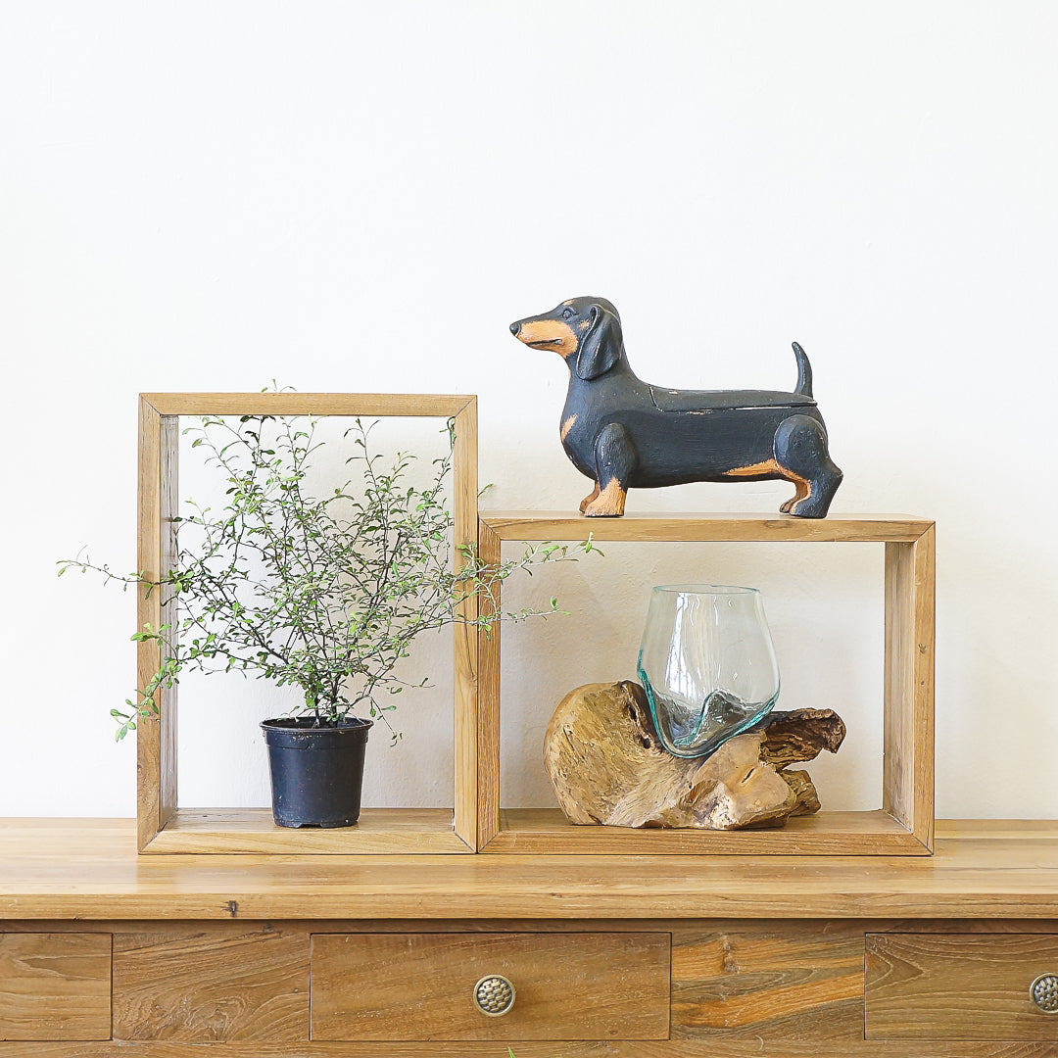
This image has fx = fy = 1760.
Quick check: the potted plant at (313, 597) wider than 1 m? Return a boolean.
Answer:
False
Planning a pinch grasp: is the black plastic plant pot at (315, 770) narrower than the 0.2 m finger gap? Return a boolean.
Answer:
True
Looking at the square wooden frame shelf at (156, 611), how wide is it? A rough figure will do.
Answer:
0.3 m.
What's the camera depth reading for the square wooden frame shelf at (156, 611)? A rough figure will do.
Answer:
1.6 m.
